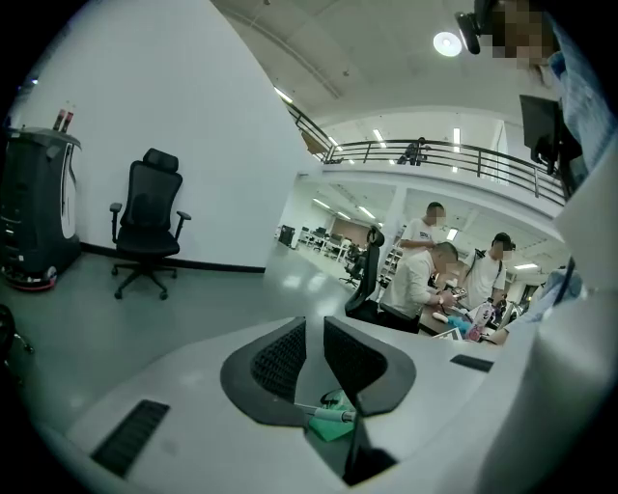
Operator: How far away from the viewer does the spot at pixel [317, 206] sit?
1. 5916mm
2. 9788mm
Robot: 1
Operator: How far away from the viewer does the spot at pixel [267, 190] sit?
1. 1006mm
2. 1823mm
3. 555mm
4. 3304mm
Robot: 2
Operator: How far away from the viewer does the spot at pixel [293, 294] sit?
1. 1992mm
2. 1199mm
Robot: 1
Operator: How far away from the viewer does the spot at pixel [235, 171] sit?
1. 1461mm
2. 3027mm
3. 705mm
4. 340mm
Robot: 1
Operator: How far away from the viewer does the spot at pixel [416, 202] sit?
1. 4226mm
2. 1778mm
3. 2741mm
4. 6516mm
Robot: 3
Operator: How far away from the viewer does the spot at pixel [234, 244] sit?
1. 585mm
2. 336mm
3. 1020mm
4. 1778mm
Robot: 4
